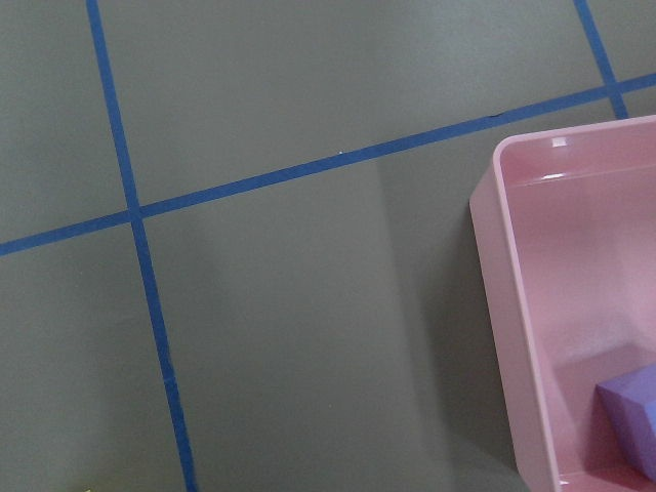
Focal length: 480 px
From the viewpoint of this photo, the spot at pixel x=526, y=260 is 37.3 centimeters away.
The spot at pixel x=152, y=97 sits 40.8 centimeters from the camera.
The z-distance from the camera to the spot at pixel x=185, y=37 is 41.1 centimeters.
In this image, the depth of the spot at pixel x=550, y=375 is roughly 36.4 centimeters.
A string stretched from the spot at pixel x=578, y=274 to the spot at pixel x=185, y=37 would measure 38.0 centimeters.
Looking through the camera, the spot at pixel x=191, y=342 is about 38.6 centimeters away.
